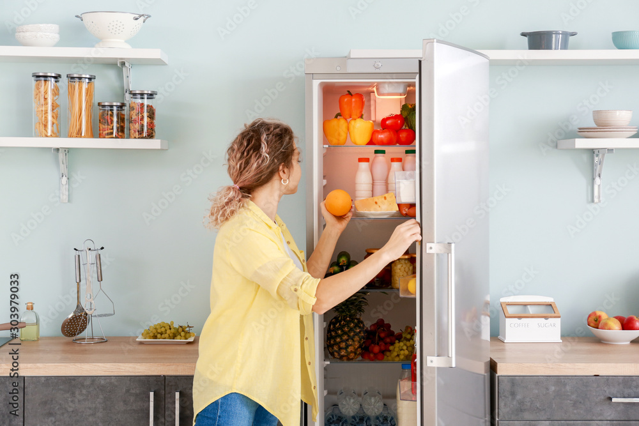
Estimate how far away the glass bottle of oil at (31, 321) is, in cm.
235.0
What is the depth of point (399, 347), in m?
2.19
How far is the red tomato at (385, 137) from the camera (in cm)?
213.5
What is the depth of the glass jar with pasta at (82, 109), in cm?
225.2
